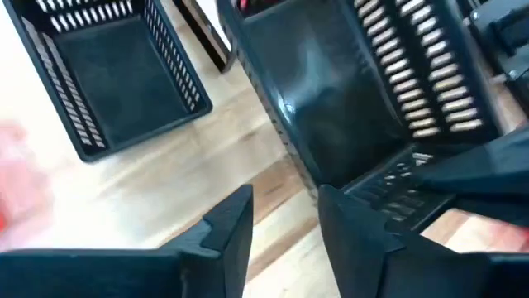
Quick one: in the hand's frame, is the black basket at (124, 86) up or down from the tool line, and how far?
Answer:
0.025 meters up
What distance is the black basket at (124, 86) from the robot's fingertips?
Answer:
0.244 meters
